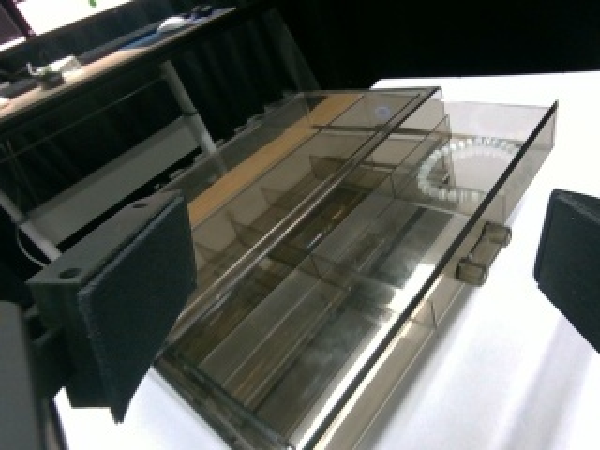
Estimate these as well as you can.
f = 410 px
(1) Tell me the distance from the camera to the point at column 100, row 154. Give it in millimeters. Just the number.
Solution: 1876
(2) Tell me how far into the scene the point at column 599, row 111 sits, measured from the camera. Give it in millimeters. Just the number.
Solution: 362
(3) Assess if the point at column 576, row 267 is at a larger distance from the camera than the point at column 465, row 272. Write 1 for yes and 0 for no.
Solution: 0
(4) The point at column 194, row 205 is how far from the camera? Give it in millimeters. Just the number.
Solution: 296
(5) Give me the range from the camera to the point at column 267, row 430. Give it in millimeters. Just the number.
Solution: 129
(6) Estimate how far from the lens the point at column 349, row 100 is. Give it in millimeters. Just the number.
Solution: 319
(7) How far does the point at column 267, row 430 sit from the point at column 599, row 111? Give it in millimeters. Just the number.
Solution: 415
